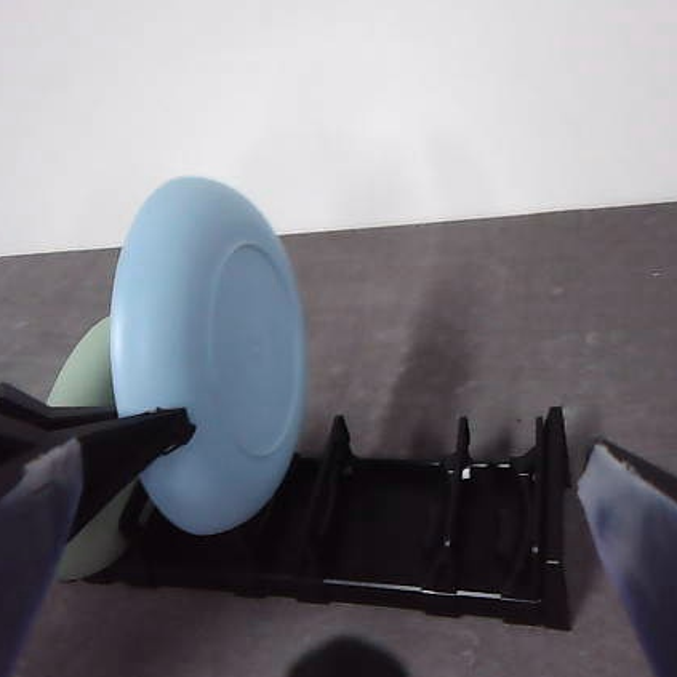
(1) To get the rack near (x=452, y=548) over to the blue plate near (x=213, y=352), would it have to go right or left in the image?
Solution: left
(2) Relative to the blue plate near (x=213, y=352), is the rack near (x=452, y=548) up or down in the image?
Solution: down
